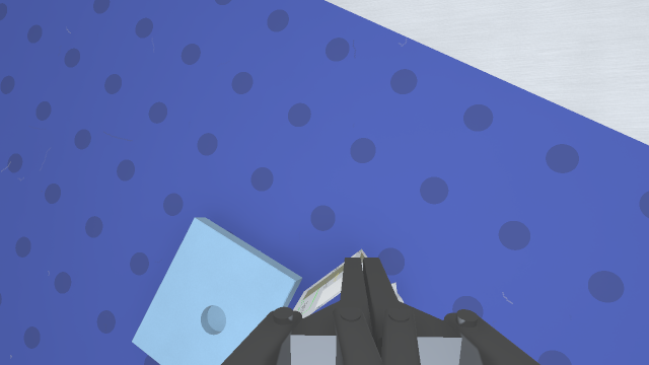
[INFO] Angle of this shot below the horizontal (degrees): 74
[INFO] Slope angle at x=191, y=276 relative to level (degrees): 0
